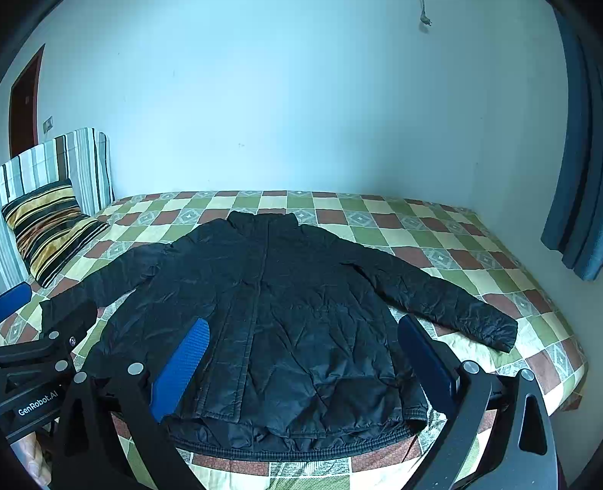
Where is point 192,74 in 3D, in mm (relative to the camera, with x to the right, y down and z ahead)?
(-449, -706, 700)

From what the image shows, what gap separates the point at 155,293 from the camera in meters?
0.389

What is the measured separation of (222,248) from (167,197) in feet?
1.894

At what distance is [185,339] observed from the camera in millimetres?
79

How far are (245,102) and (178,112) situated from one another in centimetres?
30.3

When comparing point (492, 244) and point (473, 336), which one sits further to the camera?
point (492, 244)

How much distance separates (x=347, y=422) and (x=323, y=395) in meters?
0.048

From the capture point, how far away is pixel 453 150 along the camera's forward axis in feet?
2.680

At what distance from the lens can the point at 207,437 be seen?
0.582 feet

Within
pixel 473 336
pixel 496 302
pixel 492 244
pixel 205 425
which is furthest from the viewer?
pixel 492 244

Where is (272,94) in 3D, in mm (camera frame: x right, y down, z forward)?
(-112, -578, 761)

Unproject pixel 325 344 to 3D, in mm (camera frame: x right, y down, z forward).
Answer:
(34, 141, 309)

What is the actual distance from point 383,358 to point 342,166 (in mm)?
771

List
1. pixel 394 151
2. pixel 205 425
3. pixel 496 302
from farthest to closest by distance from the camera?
pixel 394 151, pixel 496 302, pixel 205 425

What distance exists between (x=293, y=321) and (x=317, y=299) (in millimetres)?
63

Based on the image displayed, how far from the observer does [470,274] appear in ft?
1.645

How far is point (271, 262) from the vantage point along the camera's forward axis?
488 millimetres

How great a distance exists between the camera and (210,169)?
91.2 cm

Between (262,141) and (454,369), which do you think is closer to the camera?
(454,369)

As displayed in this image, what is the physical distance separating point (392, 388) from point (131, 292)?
0.522m

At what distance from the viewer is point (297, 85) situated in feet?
2.437

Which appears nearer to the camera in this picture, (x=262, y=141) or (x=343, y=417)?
(x=343, y=417)

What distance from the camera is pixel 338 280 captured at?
0.430 metres
